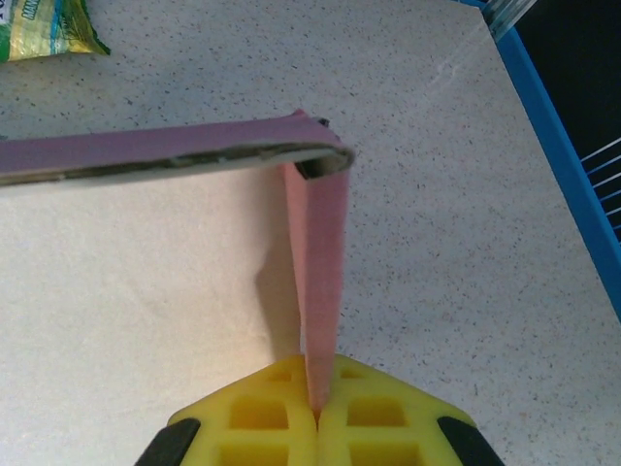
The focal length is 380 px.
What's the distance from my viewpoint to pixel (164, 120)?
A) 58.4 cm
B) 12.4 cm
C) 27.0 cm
C) 27.0 cm

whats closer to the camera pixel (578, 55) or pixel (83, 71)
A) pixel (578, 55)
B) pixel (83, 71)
B) pixel (83, 71)

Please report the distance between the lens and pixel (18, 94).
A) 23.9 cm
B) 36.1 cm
A) 23.9 cm

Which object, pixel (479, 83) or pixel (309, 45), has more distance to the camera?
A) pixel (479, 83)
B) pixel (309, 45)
A) pixel (479, 83)

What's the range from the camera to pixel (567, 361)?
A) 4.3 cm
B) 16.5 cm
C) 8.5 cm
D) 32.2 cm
D) 32.2 cm

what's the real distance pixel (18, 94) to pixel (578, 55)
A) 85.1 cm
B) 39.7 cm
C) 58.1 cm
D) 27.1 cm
C) 58.1 cm

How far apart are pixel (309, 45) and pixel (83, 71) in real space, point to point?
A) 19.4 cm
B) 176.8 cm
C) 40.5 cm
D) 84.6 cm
A) 19.4 cm

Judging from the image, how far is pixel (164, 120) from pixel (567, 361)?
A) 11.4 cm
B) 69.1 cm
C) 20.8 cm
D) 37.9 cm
D) 37.9 cm

